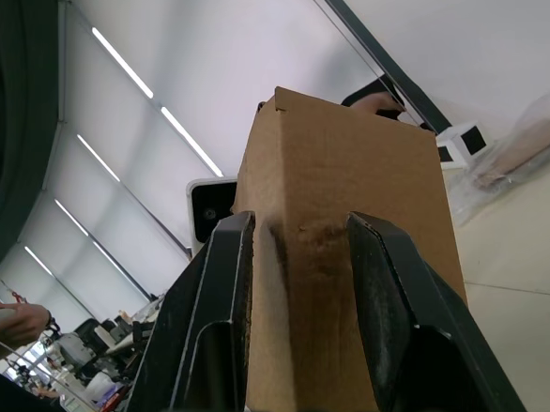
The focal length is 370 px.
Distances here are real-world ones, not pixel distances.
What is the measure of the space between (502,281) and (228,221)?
412mm

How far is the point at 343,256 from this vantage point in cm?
10.1

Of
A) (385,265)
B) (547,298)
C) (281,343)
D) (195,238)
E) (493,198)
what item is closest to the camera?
(385,265)

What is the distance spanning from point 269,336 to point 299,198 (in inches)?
1.52

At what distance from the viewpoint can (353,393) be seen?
91mm

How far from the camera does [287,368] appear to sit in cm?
9.1

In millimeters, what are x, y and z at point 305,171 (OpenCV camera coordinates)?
(9, -10, 105)

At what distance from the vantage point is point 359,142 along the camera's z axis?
0.383 ft

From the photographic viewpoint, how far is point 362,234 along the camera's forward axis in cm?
8.6

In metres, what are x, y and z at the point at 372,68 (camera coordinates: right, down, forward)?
(0.313, -0.441, 1.185)

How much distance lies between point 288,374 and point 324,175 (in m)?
0.05

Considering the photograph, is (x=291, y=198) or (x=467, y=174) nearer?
(x=291, y=198)

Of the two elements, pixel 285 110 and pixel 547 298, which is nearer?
pixel 285 110

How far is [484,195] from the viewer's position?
0.56m

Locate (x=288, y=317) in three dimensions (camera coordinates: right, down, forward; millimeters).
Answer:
(3, 28, 92)

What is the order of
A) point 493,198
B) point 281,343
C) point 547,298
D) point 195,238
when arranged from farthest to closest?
point 493,198
point 547,298
point 195,238
point 281,343

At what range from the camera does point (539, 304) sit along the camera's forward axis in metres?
0.34

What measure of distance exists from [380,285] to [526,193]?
21.31 inches

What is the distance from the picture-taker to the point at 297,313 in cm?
9.2

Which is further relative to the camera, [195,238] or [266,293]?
[195,238]

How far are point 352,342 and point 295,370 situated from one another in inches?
0.65

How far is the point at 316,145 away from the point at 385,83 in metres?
1.19

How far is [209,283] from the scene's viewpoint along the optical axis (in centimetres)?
6.6
